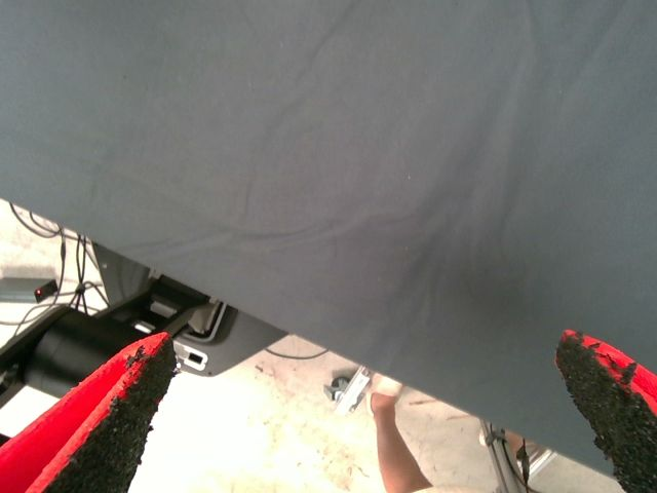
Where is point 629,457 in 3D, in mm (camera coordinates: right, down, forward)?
(57, 42, 75)

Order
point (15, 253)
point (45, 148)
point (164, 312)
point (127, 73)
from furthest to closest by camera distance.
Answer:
point (15, 253), point (164, 312), point (45, 148), point (127, 73)

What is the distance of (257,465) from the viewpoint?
157.1 centimetres

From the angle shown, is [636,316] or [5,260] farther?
[5,260]

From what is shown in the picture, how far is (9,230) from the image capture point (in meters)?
1.386

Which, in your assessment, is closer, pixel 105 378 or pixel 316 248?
pixel 105 378

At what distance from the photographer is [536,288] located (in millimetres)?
322

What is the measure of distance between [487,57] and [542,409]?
306 mm

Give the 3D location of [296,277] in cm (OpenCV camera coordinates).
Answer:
(-3.3, 3.2, 33.9)

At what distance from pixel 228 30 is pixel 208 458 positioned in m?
1.699

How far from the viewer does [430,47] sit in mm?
271

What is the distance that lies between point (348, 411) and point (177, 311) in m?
0.844

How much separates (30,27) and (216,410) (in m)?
1.491

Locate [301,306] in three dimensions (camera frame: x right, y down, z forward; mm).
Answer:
(-29, 58, 347)

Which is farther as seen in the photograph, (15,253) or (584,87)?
(15,253)

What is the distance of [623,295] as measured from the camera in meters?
0.316

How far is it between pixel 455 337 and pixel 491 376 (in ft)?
0.171

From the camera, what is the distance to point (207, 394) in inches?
59.12

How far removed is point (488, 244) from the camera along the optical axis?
0.315 metres

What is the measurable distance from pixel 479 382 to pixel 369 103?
0.857 ft

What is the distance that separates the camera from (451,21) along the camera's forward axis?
0.264m

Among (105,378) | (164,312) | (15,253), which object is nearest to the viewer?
(105,378)

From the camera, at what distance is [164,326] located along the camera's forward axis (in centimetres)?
79.3
